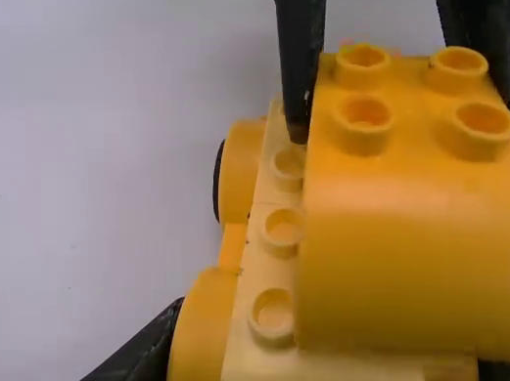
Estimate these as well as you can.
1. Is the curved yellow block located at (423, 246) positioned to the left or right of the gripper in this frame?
right
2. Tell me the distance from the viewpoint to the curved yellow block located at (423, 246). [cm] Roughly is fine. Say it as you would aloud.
five centimetres
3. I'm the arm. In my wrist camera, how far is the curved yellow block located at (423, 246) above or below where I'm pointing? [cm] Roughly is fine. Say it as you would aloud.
four centimetres up
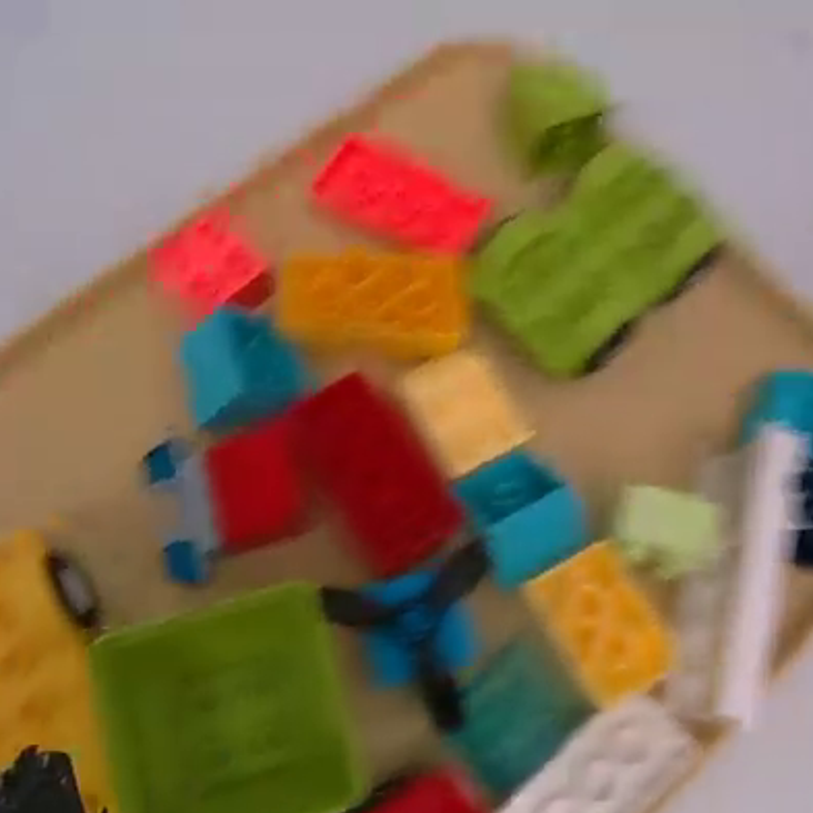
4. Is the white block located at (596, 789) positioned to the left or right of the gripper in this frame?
right
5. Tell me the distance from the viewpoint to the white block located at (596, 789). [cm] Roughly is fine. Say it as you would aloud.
twenty-six centimetres
